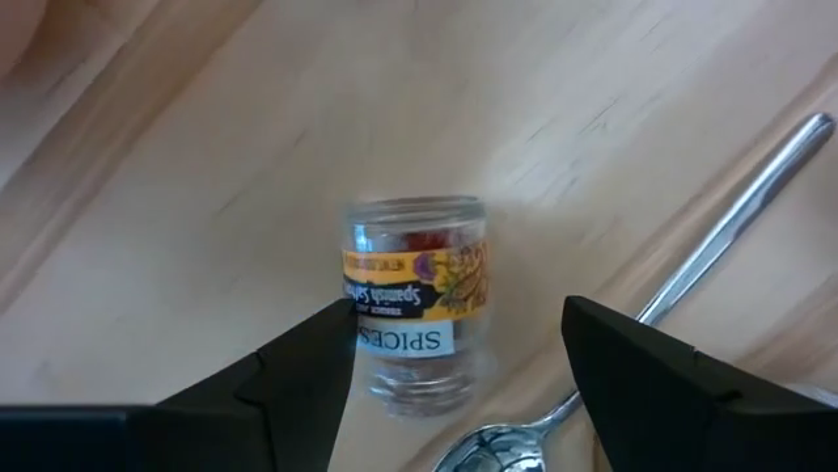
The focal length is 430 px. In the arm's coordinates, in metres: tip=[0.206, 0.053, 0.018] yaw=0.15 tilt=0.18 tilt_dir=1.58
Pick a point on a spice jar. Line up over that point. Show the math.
Spice jar: pixel (413, 304)
Going straight down, the gripper lands at: (461, 313)
Error right in the picture ≈ -0.012 m
Error up in the picture ≈ 0.005 m
Picture right, in the arm's axes = (cos(yaw), sin(yaw)) = (cos(0.15), sin(0.15)) = (0.989, 0.149)
Picture up, in the arm's axes = (-sin(yaw), cos(yaw)) = (-0.149, 0.989)
Move = error right × picture right + error up × picture up = -0.012 × (0.989, 0.149) + 0.005 × (-0.149, 0.989) = (-0.013, 0.003) m
Target = tip + move = (0.206, 0.053) + (-0.013, 0.003) = (0.193, 0.056) m
Length of the move = √((-0.013)² + 0.003²) = 0.013 m
Lined up to begin with (within 0.02 m)? 0.013 < 0.02, so yes
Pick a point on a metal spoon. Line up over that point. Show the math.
Metal spoon: pixel (655, 315)
Going straight down, the gripper lands at: (461, 313)
Error right in the picture ≈ 0.071 m
Error up in the picture ≈ -0.014 m
Picture right, in the arm's axes = (cos(yaw), sin(yaw)) = (cos(0.15), sin(0.15)) = (0.989, 0.149)
Picture up, in the arm's axes = (-sin(yaw), cos(yaw)) = (-0.149, 0.989)
Move = error right × picture right + error up × picture up = 0.071 × (0.989, 0.149) + (-0.014) × (-0.149, 0.989) = (0.072, -0.003) m
Target = tip + move = (0.206, 0.053) + (0.072, -0.003) = (0.278, 0.050) m
Length of the move = √(0.072² + (-0.003)²) = 0.072 m
Lined up to begin with (within 0.02 m)? 0.072 ≥ 0.02, so no
